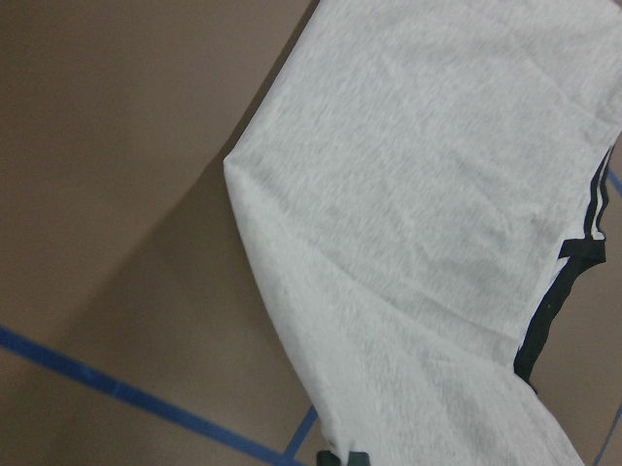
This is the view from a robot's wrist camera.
1. What is the depth value of point [225, 430]?
[A] 12.4 inches
[B] 3.2 inches
[C] 5.0 inches
[D] 7.9 inches
A
2. how far away is point [517, 81] from the camera in this shot
[A] 8.0 inches
[B] 4.1 inches
[C] 15.5 inches
C
3. In this picture, how far from the camera is point [103, 244]?
[A] 18.9 inches
[B] 10.5 inches
B
4. What's the z-distance of point [409, 30] from the camera?
[A] 23.0 inches
[B] 13.3 inches
B
